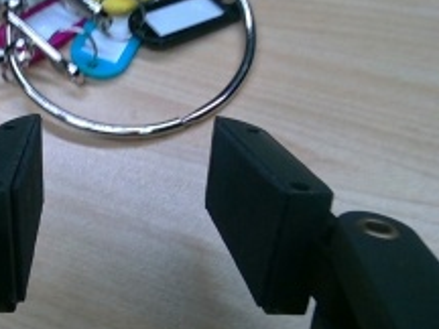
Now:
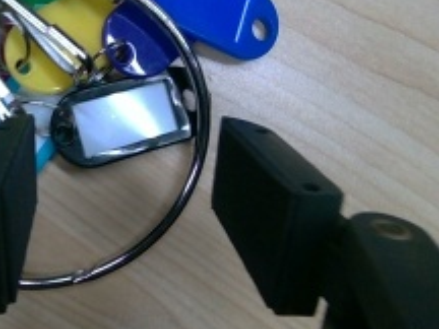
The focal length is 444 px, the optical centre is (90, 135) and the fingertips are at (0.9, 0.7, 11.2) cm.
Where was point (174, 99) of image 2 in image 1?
[217, 1]
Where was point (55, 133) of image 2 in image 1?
[135, 29]
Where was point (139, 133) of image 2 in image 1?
[197, 20]
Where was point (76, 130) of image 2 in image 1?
[150, 28]
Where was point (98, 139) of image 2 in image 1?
[168, 28]
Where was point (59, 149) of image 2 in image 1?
[142, 39]
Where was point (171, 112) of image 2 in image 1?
[216, 7]
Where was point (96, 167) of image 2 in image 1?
[172, 48]
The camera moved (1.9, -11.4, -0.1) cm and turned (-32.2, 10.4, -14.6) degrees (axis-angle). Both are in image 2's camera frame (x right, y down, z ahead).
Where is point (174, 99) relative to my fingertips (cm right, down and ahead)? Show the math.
Same point in image 1: (217, 1)
Lens distortion: small
Without the rotation = (217, 1) rotated by (32.2, -10.4, 14.6) degrees = (244, -303)
Parallax in y = -303 − 99 = -402 px
Pixels from centre = -303 − 135 = -438 px
Depth = (focal length × move down − pixels from centre × move ahead) ÷ parallax = (444 × (-11.4) − (-438) × (-0.1)) ÷ (-402) = (-5061.6 − 43.8) ÷ (-402) = -5105.4 ÷ (-402) = 12.7 cm
Right of the camera = (x − centre x) × depth ÷ focal length = (174 − 90) × 12.7 ÷ 444 = 2.4 cm
Down from the camera = (y − centre y) × depth ÷ focal length = (99 − 135) × 12.7 ÷ 444 = -1.0 cm
Offset = (right, down, depth) − fingertips = (2.4, -1.0, 12.7) − (0.9, 0.7, 11.2) = (1.5, -1.7, 1.5) cm
Between the fingers? no
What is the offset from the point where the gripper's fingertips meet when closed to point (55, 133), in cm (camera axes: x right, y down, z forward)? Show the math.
Same point in image 1: (135, 29)
Lens distortion: small
Without the rotation = (135, 29) rotated by (32.2, -10.4, 14.6) degrees = (129, -301)
Parallax in y = -301 − 133 = -434 px
Pixels from centre = -301 − 135 = -436 px
Depth = (focal length × move down − pixels from centre × move ahead) ÷ parallax = (444 × (-11.4) − (-436) × (-0.1)) ÷ (-434) = (-5061.6 − 43.6) ÷ (-434) = -5105.2 ÷ (-434) = 11.8 cm
Right of the camera = (x − centre x) × depth ÷ focal length = (55 − 90) × 11.8 ÷ 444 = -0.9 cm
Down from the camera = (y − centre y) × depth ÷ focal length = (133 − 135) × 11.8 ÷ 444 = -0.1 cm
Offset = (right, down, depth) − fingertips = (-0.9, -0.1, 11.8) − (0.9, 0.7, 11.2) = (-1.8, -0.8, 0.6) cm
Between the fingers? maybe
